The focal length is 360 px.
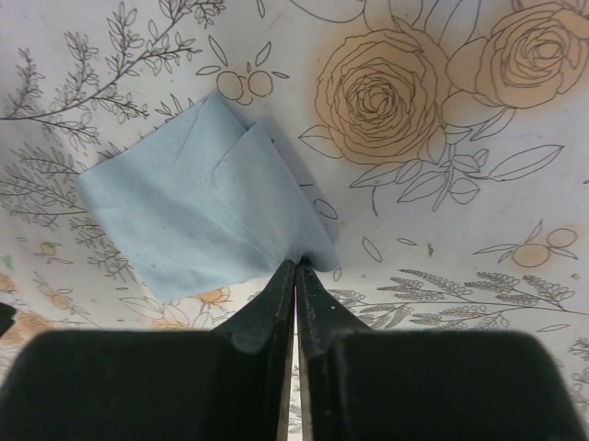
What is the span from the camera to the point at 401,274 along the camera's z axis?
0.473 feet

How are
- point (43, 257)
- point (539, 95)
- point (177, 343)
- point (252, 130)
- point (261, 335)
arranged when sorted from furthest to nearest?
1. point (43, 257)
2. point (252, 130)
3. point (539, 95)
4. point (261, 335)
5. point (177, 343)

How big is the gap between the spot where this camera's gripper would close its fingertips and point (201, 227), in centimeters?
4.3

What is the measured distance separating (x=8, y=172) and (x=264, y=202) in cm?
12.2

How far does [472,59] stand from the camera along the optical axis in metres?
0.10

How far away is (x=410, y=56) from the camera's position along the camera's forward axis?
0.10m

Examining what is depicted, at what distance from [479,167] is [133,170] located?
128 mm

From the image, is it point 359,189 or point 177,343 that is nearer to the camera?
point 177,343

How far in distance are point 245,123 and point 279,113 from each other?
13mm

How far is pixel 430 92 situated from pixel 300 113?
40 mm

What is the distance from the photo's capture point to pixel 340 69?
0.11 meters

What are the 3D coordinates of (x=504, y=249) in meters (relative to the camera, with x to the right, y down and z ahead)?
(0.074, 0.009, 0.128)

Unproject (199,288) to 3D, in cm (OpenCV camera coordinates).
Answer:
(-4.8, 3.1, 17.4)

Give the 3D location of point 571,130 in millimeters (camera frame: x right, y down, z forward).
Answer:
(79, -27, 103)

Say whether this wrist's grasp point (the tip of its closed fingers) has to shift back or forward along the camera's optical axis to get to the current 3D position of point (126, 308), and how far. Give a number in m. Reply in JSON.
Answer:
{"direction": "forward", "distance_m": 0.050}

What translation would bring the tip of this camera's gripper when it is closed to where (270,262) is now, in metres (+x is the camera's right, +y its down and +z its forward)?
(-0.010, -0.003, 0.006)

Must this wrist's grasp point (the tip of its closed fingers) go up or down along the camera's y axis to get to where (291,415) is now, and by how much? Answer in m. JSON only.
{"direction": "down", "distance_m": 0.096}

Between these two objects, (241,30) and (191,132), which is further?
(191,132)

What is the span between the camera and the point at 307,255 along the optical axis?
0.15m

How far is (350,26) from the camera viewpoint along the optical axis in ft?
0.33

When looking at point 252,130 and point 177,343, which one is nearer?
point 177,343

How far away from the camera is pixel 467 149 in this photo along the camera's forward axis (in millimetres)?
112

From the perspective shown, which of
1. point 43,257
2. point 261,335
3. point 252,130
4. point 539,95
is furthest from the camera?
point 43,257

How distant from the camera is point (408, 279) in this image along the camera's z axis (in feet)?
0.48

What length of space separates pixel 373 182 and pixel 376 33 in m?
0.05

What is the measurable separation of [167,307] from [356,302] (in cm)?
10.1

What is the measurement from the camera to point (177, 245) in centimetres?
16.1
